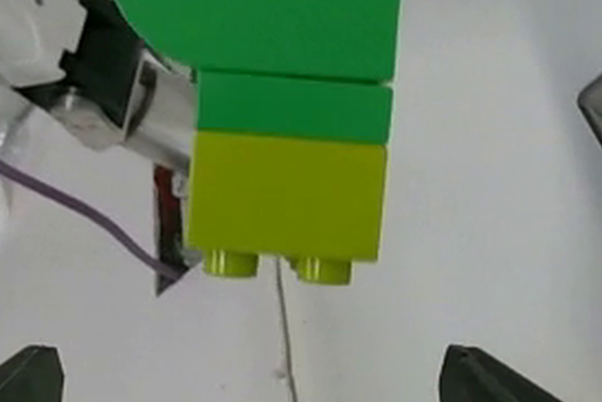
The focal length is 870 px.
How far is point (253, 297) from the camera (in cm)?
57.6
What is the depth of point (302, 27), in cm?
13.6
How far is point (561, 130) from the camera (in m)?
0.43
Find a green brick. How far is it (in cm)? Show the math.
Pixel: (321, 110)
Endpoints: (199, 99), (389, 115)
Span in the image = √((389 − 199)² + (115 − 99)²) = 191 px
Real span ≈ 3.0 cm
Distance = focal length × real span / span in the image = 870 × 3.0 / 191 = 13.7 cm
